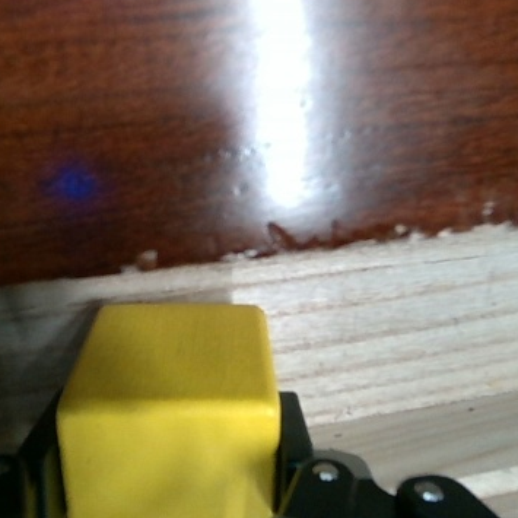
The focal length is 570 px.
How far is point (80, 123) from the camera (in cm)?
8.4
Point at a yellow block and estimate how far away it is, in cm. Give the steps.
Location: (171, 400)
Opposite edges: (59, 434), (279, 434)
Span in pixels = 279 - 59 = 220 px
Physical span ≈ 4.7 cm
Distance from the camera = focal length · physical span / span in pixels = 570 · 4.7 / 220 = 12.2 cm
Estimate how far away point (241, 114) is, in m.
0.088
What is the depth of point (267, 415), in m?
0.120
